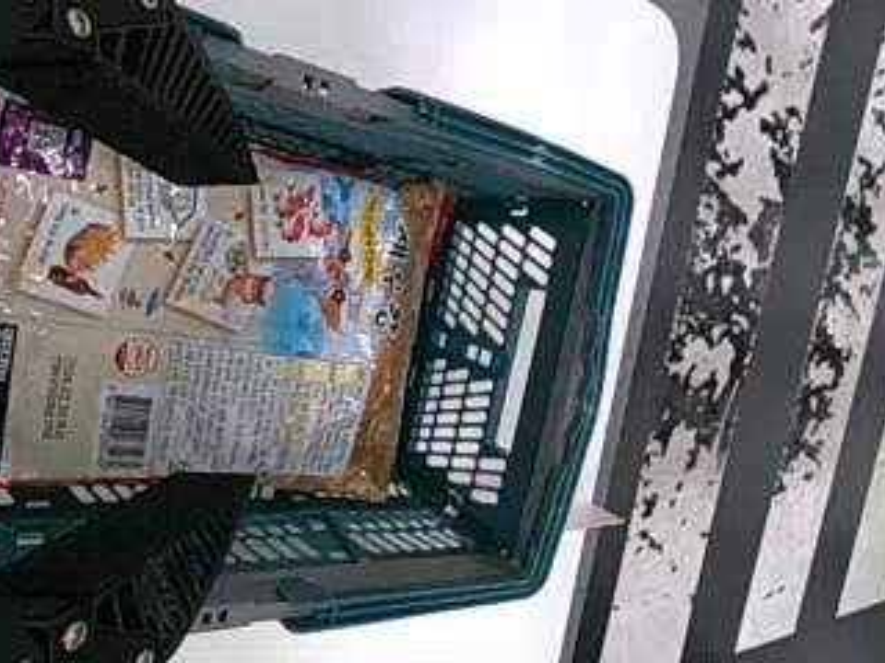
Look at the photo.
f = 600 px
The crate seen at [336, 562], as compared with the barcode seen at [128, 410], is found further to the right in the image.
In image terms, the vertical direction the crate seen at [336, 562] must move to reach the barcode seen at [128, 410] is up.
